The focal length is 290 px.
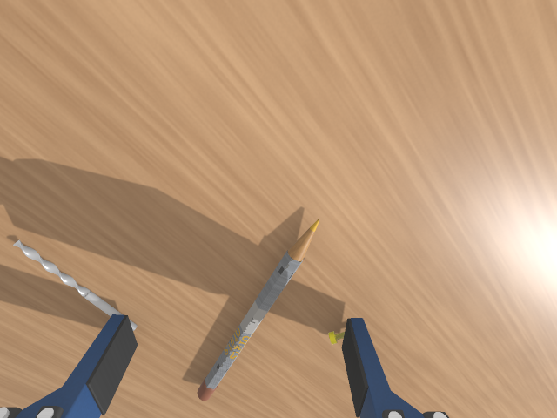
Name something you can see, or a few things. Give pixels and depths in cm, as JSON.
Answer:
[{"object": "bolt", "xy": [335, 337], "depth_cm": 14.4}, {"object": "pencil", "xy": [257, 312], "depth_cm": 12.9}]

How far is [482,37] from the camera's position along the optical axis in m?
0.086

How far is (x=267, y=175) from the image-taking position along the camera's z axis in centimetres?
10.6

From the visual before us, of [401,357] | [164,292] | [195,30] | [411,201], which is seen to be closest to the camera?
[195,30]

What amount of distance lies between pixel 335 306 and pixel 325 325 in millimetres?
13

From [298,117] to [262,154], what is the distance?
1.8cm

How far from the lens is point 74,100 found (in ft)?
0.306

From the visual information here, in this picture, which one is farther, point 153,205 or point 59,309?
point 59,309

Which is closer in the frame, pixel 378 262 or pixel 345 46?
pixel 345 46

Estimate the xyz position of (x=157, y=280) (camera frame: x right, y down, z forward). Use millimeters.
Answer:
(-54, 32, 130)

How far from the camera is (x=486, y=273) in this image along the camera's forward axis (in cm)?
13.0

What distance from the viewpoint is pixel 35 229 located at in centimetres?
11.7

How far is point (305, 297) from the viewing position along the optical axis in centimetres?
13.6

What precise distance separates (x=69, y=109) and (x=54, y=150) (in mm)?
17

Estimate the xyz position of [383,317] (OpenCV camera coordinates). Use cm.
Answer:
(5.2, 5.4, 14.3)

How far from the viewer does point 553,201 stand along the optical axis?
112mm

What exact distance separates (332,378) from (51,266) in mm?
153

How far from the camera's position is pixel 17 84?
0.091 meters
